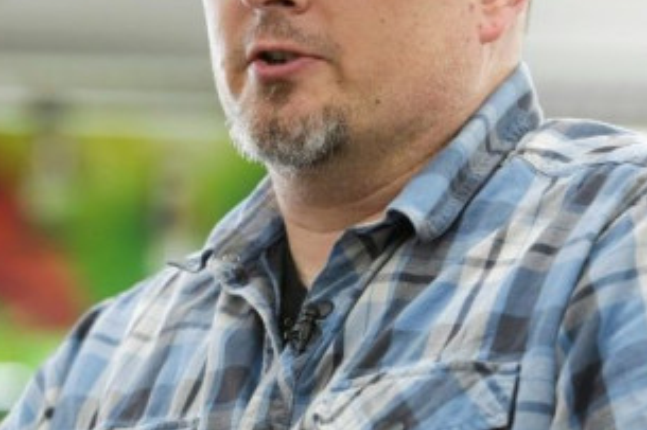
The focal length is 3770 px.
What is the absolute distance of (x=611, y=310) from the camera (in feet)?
7.11

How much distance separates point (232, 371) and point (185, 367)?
0.30 feet

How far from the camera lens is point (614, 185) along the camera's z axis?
232 centimetres

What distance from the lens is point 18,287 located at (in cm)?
1708

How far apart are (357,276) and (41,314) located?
14.6 metres

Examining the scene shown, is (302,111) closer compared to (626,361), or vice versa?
(626,361)

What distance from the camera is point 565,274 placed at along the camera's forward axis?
2.25 metres

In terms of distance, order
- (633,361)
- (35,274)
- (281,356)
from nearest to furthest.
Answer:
(633,361) → (281,356) → (35,274)

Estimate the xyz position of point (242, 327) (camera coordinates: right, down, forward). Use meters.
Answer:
(-0.06, 0.08, 2.62)

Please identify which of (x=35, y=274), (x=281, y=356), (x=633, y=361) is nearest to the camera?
(x=633, y=361)

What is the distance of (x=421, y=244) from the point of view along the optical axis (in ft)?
8.07

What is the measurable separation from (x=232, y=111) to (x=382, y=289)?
0.25m

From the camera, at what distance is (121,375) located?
275 cm

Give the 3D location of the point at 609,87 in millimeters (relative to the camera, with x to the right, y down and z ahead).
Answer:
(1347, -599, 17781)

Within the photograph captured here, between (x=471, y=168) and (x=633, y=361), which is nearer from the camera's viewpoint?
(x=633, y=361)

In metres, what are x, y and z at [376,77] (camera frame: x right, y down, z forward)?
(0.04, -0.09, 2.55)

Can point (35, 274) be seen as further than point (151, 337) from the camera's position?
Yes

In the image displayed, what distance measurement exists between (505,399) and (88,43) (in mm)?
14133

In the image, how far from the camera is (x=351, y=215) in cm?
264

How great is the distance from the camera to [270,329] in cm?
256

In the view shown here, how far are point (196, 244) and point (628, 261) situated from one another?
15.4 m

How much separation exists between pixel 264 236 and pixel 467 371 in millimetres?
467

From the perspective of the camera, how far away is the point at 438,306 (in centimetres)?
237
